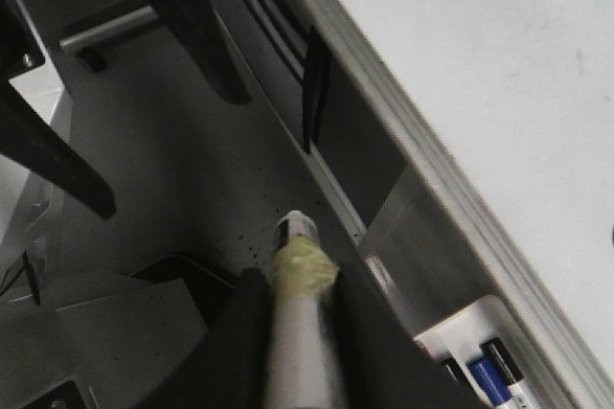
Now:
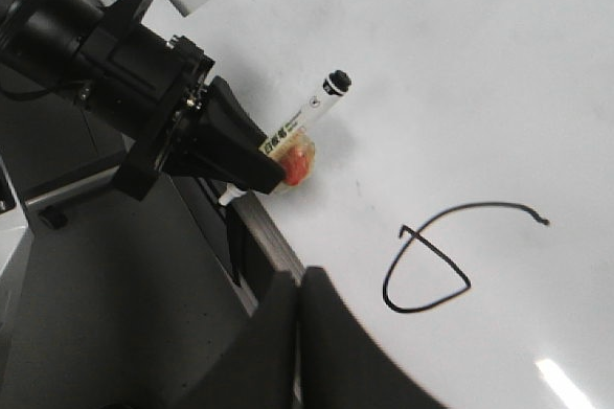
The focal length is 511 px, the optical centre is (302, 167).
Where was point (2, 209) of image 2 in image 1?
[29, 65]
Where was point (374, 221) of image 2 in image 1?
[606, 118]
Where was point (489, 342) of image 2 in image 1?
out of view
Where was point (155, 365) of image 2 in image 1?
[210, 217]
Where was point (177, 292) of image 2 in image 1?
[229, 145]
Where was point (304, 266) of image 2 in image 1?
[467, 175]
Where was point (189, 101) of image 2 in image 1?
moved
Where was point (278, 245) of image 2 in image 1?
[425, 141]
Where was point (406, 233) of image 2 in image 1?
out of view
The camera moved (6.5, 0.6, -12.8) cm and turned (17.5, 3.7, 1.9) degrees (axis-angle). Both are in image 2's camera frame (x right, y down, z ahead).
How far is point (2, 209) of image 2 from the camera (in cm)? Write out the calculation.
Same point in image 1: (29, 65)
Lens distortion: small
With the camera's turn undone = (29, 65) rotated by (-17.5, -3.7, -1.9) degrees = (-12, 232)
Disparity in y = 232 - 209 = 23 px
Pixels from centre = 232 - 167 = 65 px
Depth = (focal length * move down - pixels from centre * move ahead) / disparity = (511 * 0.6 - 65 * (-12.8)) / 23 = (306.6 - (-832)) / 23 = 1138.6 / 23 = 49.5 cm
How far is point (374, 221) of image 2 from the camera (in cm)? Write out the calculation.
Same point in image 1: (606, 118)
Lens distortion: small
With the camera's turn undone = (606, 118) rotated by (-17.5, -3.7, -1.9) degrees = (568, 265)
Disparity in x = 568 - 374 = 194 px
Pixels from centre = 568 - 302 = 266 px
Depth = (focal length * move right - pixels from centre * move ahead) / disparity = (511 * 6.5 - 266 * (-12.8)) / 194 = (3321.5 - (-3404.8)) / 194 = 6726.3 / 194 = 34.7 cm
